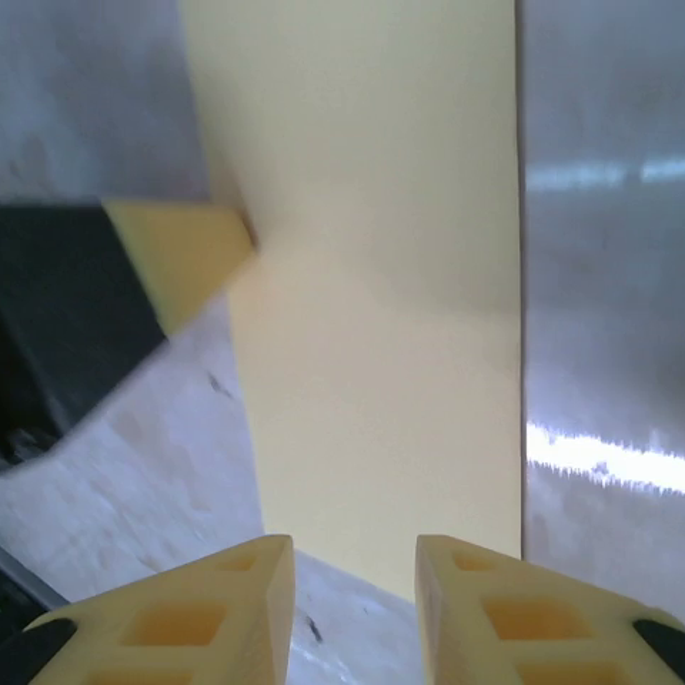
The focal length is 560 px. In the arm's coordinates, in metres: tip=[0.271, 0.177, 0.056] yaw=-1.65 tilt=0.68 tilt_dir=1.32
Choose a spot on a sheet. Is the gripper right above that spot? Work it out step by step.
Sheet: pixel (376, 286)
Going straight down, the gripper lands at: (495, 437)
Offset right in the picture ≈ -0.036 m
Offset up in the picture ≈ 0.032 m
Picture right, in the arm's axes = (cos(yaw), sin(yaw)) = (cos(-1.65), sin(-1.65)) = (-0.079, -0.997)
Picture up, in the arm's axes = (-sin(yaw), cos(yaw)) = (0.997, -0.079)
Move = offset right × picture right + offset up × picture up = -0.036 × (-0.079, -0.997) + 0.032 × (0.997, -0.079) = (0.035, 0.033) m
Goal = tip + move = (0.271, 0.177) + (0.035, 0.033) = (0.306, 0.210) m
Distance to move = √(0.035² + 0.033²) = 0.048 m
Lined up (within 0.02 m)? 0.048 ≥ 0.02, so no
